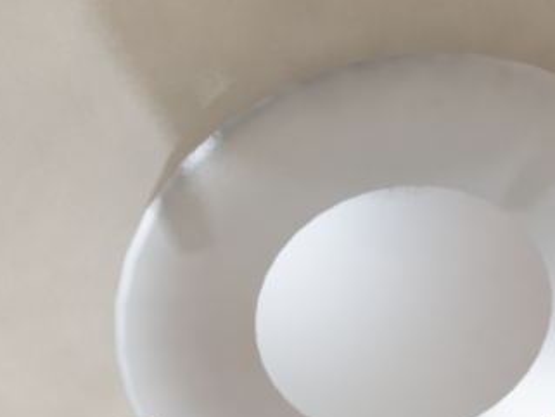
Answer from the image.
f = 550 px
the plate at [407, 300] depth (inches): 6
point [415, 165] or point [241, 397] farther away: point [241, 397]
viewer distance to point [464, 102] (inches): 5
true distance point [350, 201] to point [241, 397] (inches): 3
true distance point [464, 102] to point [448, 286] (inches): 2
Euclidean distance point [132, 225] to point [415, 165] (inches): 3
